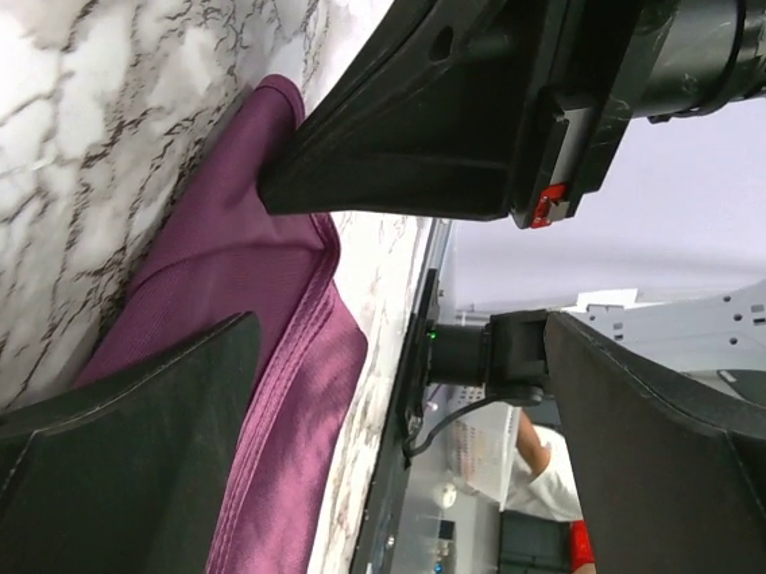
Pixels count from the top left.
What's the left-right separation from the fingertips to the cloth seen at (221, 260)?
Left: 5.0 cm.
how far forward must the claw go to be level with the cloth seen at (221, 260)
~1.5 cm.
